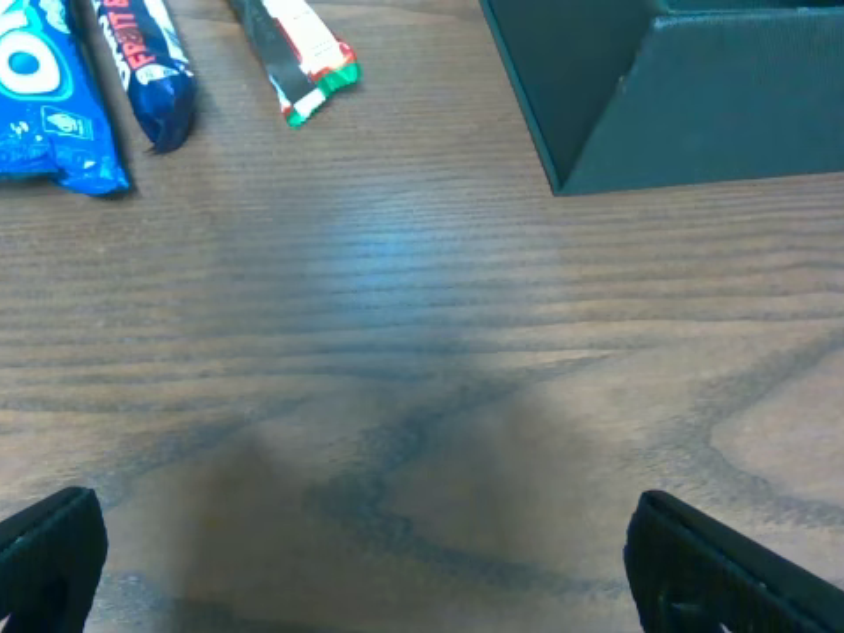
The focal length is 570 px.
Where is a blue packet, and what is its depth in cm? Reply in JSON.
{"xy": [152, 62], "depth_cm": 21.2}
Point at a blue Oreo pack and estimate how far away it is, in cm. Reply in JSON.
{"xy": [27, 116], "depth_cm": 19.5}
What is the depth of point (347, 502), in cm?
17.2
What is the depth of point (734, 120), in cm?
19.0
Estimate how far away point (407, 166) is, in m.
0.233
